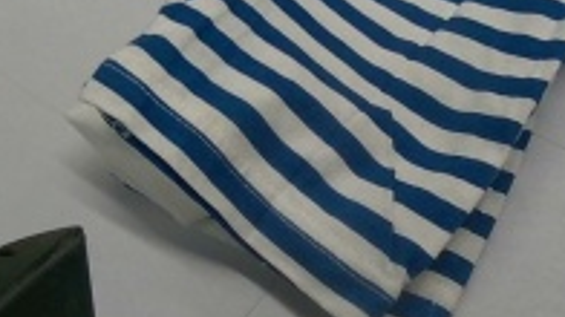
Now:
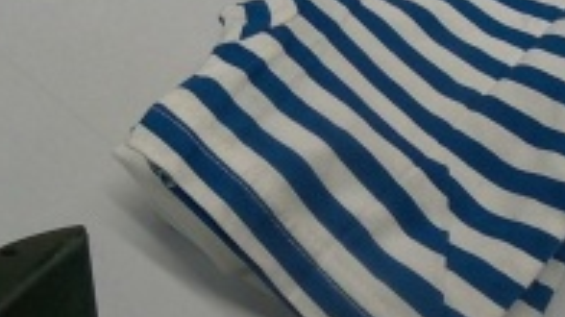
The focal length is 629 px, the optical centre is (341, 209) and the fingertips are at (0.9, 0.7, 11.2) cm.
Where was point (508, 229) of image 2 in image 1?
[450, 163]
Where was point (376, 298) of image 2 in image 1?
[329, 232]
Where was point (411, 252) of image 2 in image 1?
[360, 189]
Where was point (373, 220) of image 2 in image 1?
[322, 162]
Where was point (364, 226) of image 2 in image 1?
[315, 168]
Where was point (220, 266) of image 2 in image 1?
[179, 219]
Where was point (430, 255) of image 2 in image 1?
[378, 190]
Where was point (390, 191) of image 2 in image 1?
[338, 135]
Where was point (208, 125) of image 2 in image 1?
[160, 78]
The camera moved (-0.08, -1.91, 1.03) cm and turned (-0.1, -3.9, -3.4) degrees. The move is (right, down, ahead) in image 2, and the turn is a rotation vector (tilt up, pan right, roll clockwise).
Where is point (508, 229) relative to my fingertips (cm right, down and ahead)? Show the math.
Same point in image 1: (450, 163)
Lens distortion: small
With the camera's turn undone = (450, 163) rotated by (0.1, 3.9, 3.4) degrees = (497, 169)
Parallax in y = 169 - 229 = -60 px
Pixels from centre = 169 - 209 = -40 px
Depth = (focal length · move down - pixels from centre · move ahead) / parallax = (629 · (-1.91) - (-40) · 1.03) / (-60) = (-1201.39 - (-41.2)) / (-60) = -1160.19 / (-60) = 19.3 cm
Right of the camera = (x - centre x) · depth / focal length = (508 - 341) · 19.3 / 629 = 5.1 cm
Down from the camera = (y - centre y) · depth / focal length = (229 - 209) · 19.3 / 629 = 0.6 cm
Offset = (right, down, depth) - fingertips = (5.1, 0.6, 19.3) - (0.9, 0.7, 11.2) = (4.2, -0.1, 8.1) cm
Would the fingertips close on that exact spot? no
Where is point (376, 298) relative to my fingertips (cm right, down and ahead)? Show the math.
Same point in image 1: (329, 232)
Lens distortion: small
With the camera's turn undone = (329, 232) rotated by (0.1, 3.9, 3.4) degrees = (371, 231)
Parallax in y = 231 - 298 = -67 px
Pixels from centre = 231 - 209 = 22 px
Depth = (focal length · move down - pixels from centre · move ahead) / parallax = (629 · (-1.91) - 22 · 1.03) / (-67) = (-1201.39 - 22.66) / (-67) = -1224.05 / (-67) = 18.3 cm
Right of the camera = (x - centre x) · depth / focal length = (376 - 341) · 18.3 / 629 = 1.0 cm
Down from the camera = (y - centre y) · depth / focal length = (298 - 209) · 18.3 / 629 = 2.6 cm
Offset = (right, down, depth) - fingertips = (1.0, 2.6, 18.3) - (0.9, 0.7, 11.2) = (0.1, 1.9, 7.1) cm
Would the fingertips close on that exact spot? no
